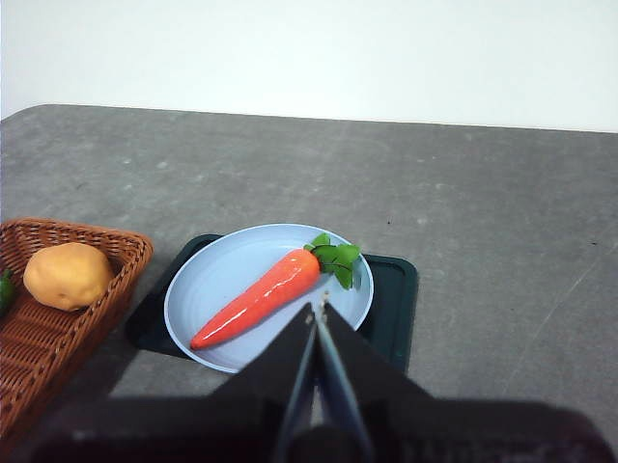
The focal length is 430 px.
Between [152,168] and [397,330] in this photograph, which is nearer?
[397,330]

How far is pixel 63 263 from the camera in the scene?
39.7 centimetres

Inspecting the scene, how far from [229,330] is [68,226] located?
8.40 inches

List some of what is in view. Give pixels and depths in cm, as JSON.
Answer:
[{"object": "dark tray", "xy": [393, 294], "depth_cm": 43.4}, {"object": "grey table", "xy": [502, 251], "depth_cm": 48.1}, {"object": "light blue plate", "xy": [205, 276], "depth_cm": 45.1}, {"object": "carrot", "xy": [259, 296], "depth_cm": 40.0}]

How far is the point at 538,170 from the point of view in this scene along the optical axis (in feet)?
1.983

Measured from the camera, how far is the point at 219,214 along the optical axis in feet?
1.853

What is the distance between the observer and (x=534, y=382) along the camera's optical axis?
1.173ft

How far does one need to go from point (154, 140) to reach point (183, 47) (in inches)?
6.82

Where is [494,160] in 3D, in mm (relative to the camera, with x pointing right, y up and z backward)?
(257, 101, -630)

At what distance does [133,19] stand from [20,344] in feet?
1.927

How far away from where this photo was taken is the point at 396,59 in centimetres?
69.1

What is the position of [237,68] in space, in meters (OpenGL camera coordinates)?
(-0.139, 0.283, -0.764)

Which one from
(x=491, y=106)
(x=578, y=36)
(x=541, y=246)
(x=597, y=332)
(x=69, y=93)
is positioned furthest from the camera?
(x=69, y=93)

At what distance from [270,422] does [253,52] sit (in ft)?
2.490

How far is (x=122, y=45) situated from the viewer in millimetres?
790

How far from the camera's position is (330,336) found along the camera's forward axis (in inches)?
4.11

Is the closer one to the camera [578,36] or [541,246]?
[541,246]

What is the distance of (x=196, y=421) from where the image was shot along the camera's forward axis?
54 mm
